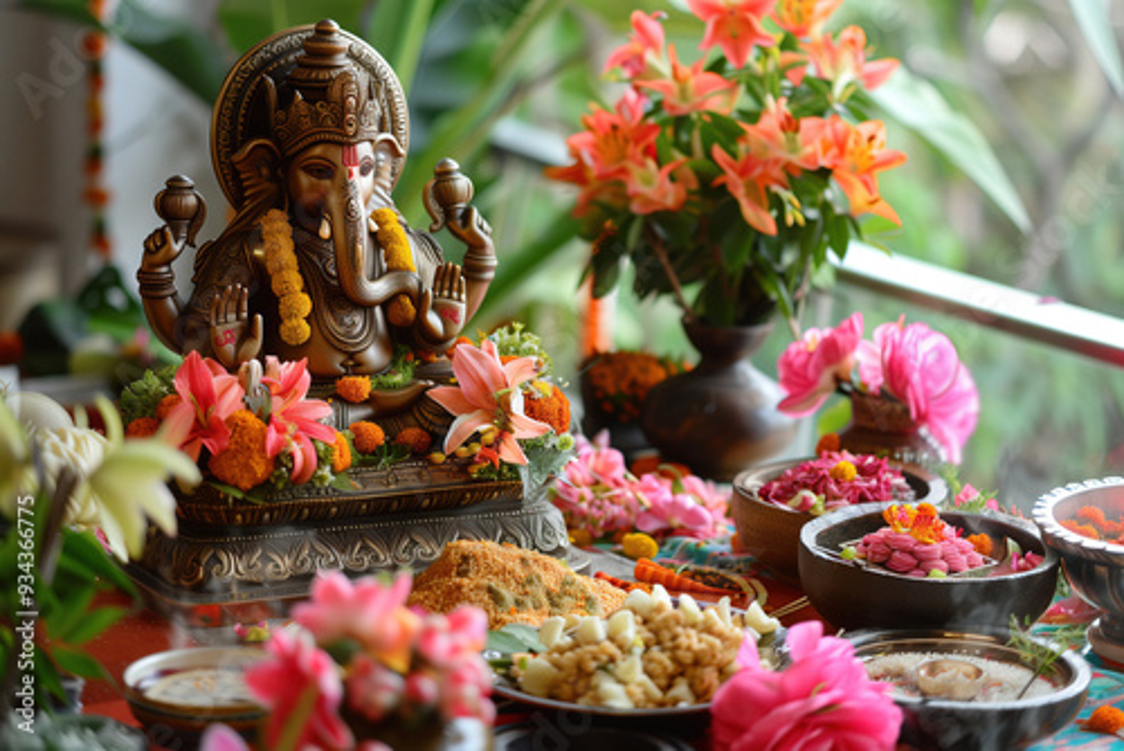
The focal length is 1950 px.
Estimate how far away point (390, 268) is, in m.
1.322
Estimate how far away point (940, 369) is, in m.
1.404
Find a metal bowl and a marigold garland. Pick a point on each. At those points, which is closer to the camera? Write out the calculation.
Metal bowl: pixel (920, 594), depth ≈ 115.1 cm
Marigold garland: pixel (286, 277), depth ≈ 128.3 cm
Depths: 115.1 < 128.3
Answer: metal bowl
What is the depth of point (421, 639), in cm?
90.8
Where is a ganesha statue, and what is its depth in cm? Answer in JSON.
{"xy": [324, 322], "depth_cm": 129.6}
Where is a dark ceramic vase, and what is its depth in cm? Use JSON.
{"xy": [718, 405], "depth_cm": 152.4}
